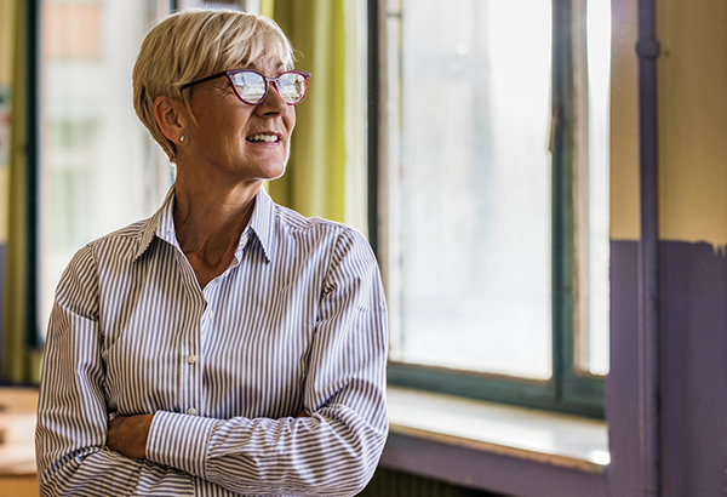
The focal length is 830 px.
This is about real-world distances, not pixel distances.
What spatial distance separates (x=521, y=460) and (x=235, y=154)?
3.78 ft

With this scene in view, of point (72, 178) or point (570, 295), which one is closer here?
point (570, 295)

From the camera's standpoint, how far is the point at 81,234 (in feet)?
14.5

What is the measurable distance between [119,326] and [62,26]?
11.8 feet

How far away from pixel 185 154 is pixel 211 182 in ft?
0.29

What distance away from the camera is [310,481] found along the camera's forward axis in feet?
4.06

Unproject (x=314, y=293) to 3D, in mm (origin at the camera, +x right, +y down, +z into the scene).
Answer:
(-79, 74, 1342)

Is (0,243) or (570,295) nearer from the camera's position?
(570,295)

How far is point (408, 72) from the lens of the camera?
2.89 metres

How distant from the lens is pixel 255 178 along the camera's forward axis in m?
1.39

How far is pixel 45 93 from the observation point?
4566 millimetres

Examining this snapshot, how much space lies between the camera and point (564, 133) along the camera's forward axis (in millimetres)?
2371

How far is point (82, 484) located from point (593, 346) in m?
1.55

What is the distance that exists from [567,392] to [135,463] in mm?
1458

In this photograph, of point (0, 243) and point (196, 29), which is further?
point (0, 243)

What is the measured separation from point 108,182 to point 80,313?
312 cm

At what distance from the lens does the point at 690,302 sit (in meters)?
1.76

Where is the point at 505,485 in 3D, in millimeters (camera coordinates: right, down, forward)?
(363, 604, 2113)

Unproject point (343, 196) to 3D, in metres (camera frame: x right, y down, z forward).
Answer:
(-0.06, -0.16, 2.56)

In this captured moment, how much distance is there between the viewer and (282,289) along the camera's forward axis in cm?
135

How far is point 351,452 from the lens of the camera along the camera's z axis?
1247mm

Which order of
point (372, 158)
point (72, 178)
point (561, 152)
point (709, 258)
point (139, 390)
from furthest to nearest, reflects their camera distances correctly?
point (72, 178) → point (372, 158) → point (561, 152) → point (709, 258) → point (139, 390)

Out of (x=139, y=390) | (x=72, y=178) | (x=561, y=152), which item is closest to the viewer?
(x=139, y=390)
